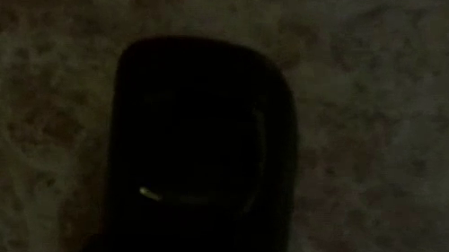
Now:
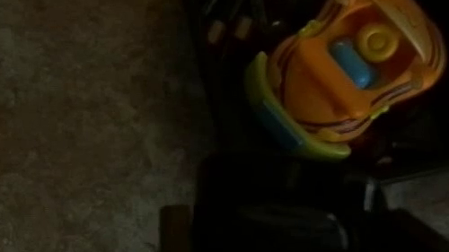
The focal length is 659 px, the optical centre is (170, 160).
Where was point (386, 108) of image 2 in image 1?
out of view
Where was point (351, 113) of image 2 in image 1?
out of view
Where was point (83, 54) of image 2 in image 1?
out of view
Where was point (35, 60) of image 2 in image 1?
out of view
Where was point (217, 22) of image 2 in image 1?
out of view
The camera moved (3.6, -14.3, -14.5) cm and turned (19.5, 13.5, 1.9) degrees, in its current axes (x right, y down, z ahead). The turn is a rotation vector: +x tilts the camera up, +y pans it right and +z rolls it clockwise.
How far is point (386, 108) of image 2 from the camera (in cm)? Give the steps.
In image 1: out of view, so can't triangulate
Depth ≈ 33.9 cm
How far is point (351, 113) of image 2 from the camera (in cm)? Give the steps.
In image 1: out of view, so can't triangulate
Depth ≈ 32.8 cm
